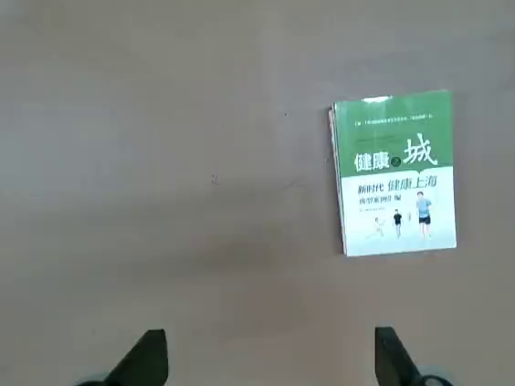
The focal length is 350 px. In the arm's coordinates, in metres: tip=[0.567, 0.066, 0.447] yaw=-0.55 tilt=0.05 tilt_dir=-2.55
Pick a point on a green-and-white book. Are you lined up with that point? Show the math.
Green-and-white book: pixel (394, 172)
Spot straight below the gripper: (294, 197)
Gap right in the image: about 0.154 m
Gap up in the image: about 0.042 m
Image right, in the arm's axes = (cos(yaw), sin(yaw)) = (cos(-0.55), sin(-0.55)) = (0.853, -0.523)
Image up, in the arm's axes = (-sin(yaw), cos(yaw)) = (0.523, 0.853)
Move = gap right * image right + gap up * image up = 0.154 * (0.853, -0.523) + 0.042 * (0.523, 0.853) = (0.153, -0.045) m
Goal = tip + move = (0.567, 0.066) + (0.153, -0.045) = (0.720, 0.021) m
Distance to move = sqrt(0.153^2 + (-0.045)^2) = 0.159 m
Lined up (within 0.02 m)? 0.159 >= 0.02, so no
